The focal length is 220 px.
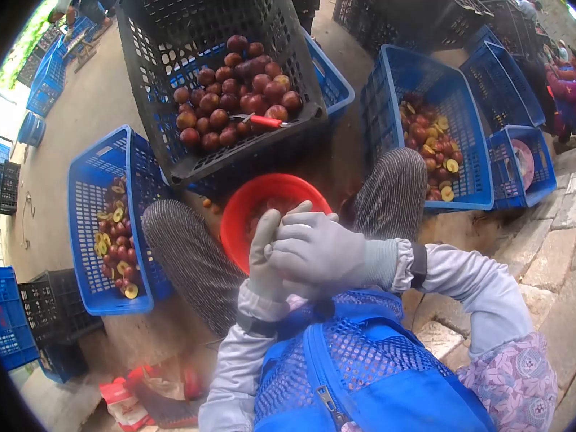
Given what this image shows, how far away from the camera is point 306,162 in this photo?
786 mm

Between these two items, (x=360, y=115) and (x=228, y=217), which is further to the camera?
(x=360, y=115)

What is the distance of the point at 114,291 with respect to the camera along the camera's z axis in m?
0.629

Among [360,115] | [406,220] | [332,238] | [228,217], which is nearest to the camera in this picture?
[332,238]

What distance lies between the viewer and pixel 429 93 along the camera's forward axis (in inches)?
26.99

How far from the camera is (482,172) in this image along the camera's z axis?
0.517m

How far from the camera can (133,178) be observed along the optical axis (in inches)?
20.01

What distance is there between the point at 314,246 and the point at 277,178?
1.132ft

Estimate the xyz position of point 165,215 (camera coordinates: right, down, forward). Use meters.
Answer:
(-0.215, -0.001, 0.345)

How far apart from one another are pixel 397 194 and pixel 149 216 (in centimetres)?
43.6

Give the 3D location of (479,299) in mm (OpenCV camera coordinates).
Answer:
(240, 108, 186)

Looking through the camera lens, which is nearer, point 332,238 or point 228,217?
point 332,238

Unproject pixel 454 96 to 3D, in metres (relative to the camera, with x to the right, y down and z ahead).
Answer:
(0.644, -0.478, 0.589)

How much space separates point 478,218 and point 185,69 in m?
1.314

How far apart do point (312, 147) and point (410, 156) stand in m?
0.432

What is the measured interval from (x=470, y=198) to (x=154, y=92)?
0.991 m

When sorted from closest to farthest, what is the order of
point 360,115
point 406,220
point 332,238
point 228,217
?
1. point 332,238
2. point 406,220
3. point 228,217
4. point 360,115

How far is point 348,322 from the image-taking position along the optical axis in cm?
20.8

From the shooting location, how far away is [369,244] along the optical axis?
25.6cm

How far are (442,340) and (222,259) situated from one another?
66.7 cm

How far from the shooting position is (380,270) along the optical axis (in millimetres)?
238

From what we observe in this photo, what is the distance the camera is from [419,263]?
22.8 centimetres
